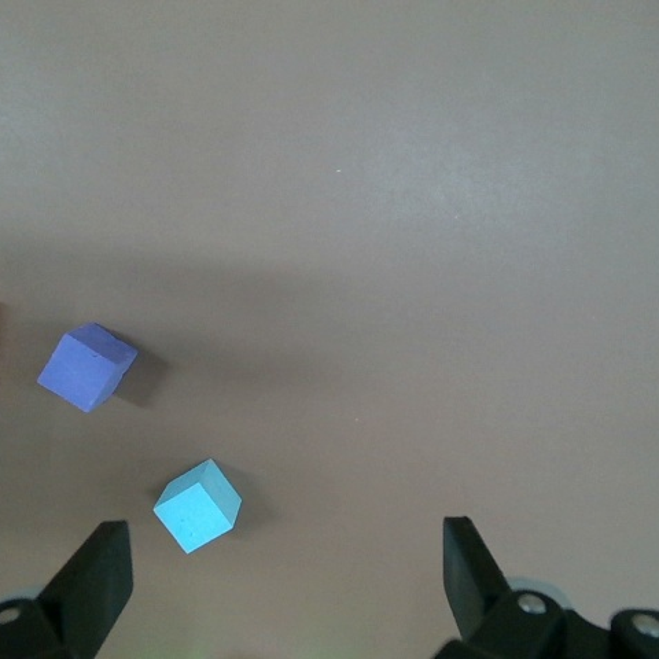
To slip past the cyan block at (x=199, y=504) without contact, should the gripper travel along the right or left part of the frame?
Right.
If you ran np.flipud on the photo, which side would the cyan block at (x=199, y=504) appear on, left or right?
Left.
